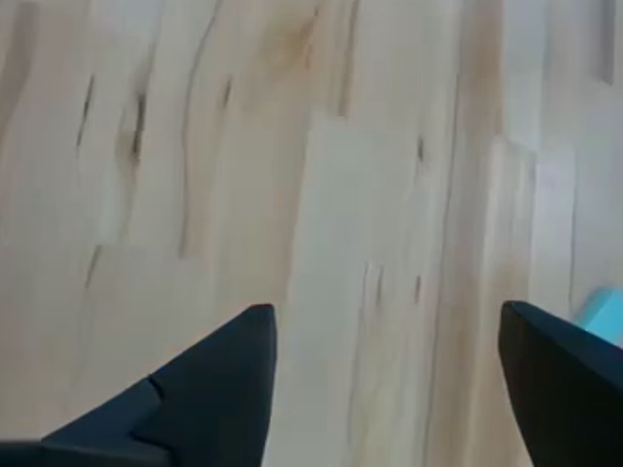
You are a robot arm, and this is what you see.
what's the real distance the spot at x=290, y=297 to the spot at x=477, y=287
In m, please.
Answer:
0.128 metres
What's the spatial distance between the spot at x=319, y=54 and the spot at x=394, y=197 in m?
Answer:
0.085 metres
Tell me how far into the scene the spot at x=290, y=297 sits, measured from the camera. In m, please.
Answer:
0.273 metres
Pick the nearer of the spot at x=453, y=145 and the spot at x=319, y=54.
Answer:
the spot at x=319, y=54
